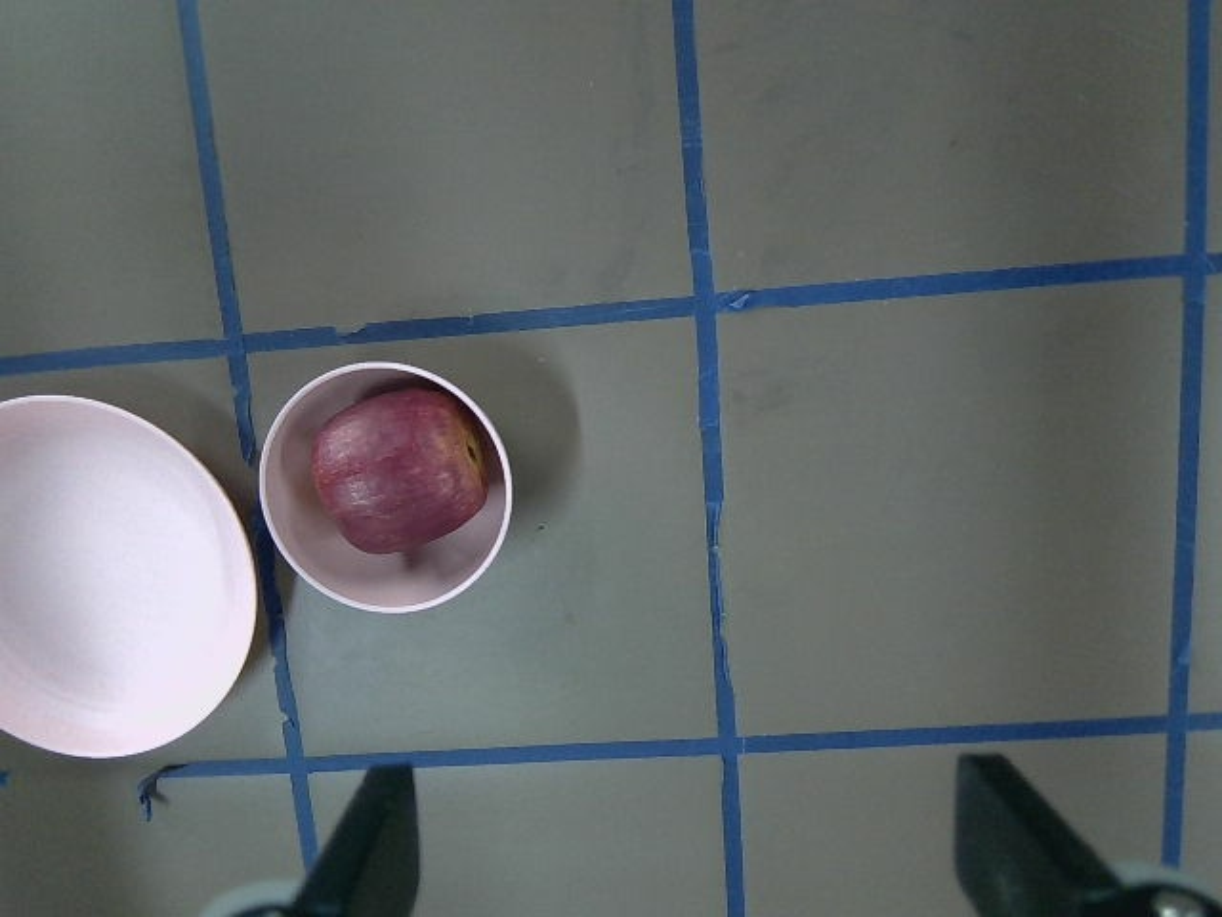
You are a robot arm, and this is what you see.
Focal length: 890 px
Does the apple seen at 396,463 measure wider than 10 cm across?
no
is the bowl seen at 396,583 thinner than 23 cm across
yes
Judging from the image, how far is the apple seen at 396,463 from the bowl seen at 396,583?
Estimated: 7.5 cm.
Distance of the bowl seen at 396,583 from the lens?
That's 44.0 cm.
